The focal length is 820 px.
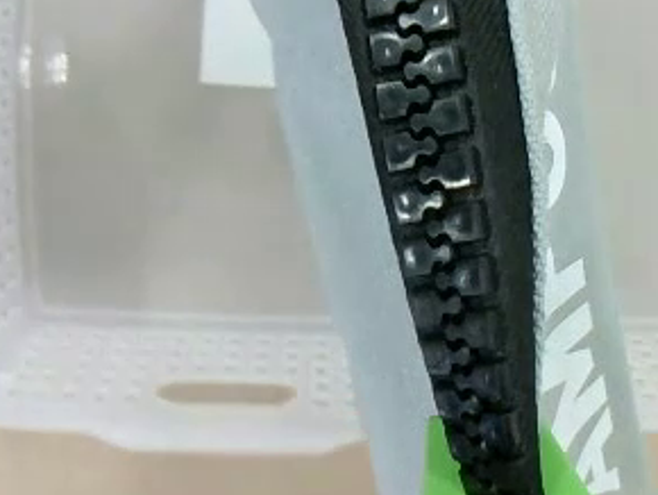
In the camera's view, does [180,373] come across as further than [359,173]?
Yes

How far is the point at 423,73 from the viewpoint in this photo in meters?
0.12

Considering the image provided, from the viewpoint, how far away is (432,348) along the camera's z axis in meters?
0.12

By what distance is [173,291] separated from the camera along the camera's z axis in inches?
13.75

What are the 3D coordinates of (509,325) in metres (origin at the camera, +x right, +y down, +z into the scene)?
(0.026, 0.011, 0.117)

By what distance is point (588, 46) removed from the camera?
0.32m

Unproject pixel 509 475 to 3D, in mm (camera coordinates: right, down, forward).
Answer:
(27, 35, 120)

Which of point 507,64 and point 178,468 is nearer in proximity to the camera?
point 507,64

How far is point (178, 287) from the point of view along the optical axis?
13.72 inches

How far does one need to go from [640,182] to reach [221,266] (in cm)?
18.4

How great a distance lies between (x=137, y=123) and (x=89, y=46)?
0.04 metres

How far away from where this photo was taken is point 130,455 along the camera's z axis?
0.38 metres

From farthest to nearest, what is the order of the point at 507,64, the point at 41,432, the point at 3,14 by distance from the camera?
1. the point at 41,432
2. the point at 3,14
3. the point at 507,64

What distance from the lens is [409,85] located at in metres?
0.12

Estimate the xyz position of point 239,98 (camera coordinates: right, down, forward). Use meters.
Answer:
(-0.037, -0.059, 0.327)

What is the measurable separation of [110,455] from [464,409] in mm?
295

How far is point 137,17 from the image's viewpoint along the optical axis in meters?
0.32

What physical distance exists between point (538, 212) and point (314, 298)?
0.24 meters

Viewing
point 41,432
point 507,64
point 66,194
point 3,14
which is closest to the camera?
point 507,64

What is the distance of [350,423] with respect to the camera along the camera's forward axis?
11.49 inches

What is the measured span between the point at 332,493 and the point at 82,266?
15.6 cm

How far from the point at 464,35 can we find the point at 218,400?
22.4cm

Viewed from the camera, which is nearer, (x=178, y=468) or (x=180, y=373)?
(x=180, y=373)
